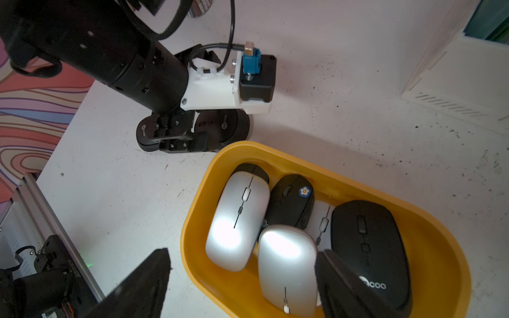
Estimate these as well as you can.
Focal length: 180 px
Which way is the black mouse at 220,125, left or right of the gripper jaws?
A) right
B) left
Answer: B) left
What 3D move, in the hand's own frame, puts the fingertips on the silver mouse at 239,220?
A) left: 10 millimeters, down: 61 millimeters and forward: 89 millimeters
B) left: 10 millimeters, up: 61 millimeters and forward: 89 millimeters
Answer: A) left: 10 millimeters, down: 61 millimeters and forward: 89 millimeters
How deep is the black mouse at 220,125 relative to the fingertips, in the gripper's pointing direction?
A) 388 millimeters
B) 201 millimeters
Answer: B) 201 millimeters
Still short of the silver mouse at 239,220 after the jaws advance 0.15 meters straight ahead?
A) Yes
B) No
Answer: B) No
